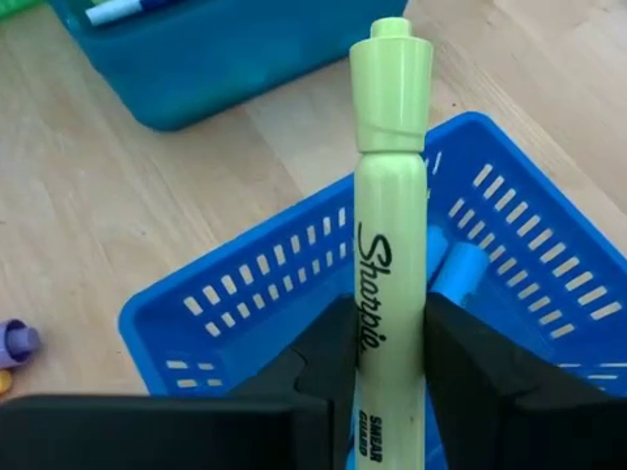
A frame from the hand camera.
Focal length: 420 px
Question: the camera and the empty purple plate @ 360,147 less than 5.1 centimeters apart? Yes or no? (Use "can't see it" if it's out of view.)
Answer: can't see it

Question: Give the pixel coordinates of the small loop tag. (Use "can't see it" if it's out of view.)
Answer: can't see it

